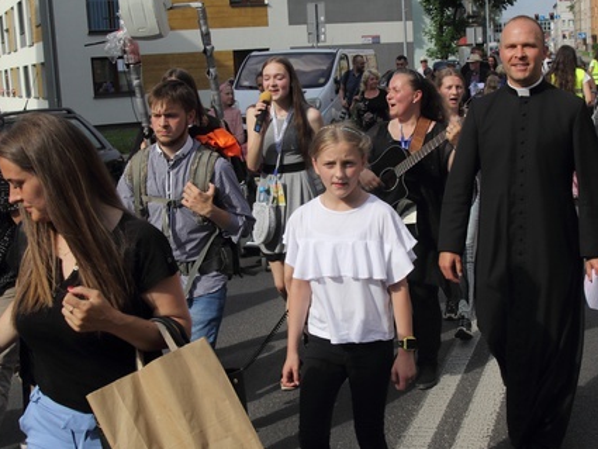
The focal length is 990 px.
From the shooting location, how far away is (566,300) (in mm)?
4276

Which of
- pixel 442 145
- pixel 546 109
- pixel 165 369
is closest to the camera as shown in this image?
pixel 165 369

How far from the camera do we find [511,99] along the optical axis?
14.1ft

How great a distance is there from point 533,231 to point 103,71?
34.4 m

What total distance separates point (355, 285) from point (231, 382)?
3.39 feet

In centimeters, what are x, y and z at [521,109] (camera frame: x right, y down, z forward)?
(97, -50, 426)

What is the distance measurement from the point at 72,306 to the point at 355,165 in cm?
146

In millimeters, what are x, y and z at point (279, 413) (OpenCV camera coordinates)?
(-104, 1016, 5365)

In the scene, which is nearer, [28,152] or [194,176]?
[28,152]

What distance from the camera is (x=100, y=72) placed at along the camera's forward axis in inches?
1465

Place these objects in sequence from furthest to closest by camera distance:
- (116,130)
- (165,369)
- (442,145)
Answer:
(116,130) → (442,145) → (165,369)

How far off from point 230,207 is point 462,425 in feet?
5.22

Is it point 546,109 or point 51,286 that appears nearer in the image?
point 51,286

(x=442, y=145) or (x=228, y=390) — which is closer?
(x=228, y=390)

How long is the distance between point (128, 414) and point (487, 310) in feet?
7.66

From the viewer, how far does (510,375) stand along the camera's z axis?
438 centimetres

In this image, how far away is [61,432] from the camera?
268 cm

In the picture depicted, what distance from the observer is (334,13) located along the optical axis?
4149 cm

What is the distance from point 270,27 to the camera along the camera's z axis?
131ft

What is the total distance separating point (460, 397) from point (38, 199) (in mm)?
3299

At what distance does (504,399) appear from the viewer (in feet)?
17.4

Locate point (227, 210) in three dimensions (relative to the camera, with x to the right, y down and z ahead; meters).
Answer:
(-0.33, -0.07, 4.65)

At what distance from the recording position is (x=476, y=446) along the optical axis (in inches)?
182
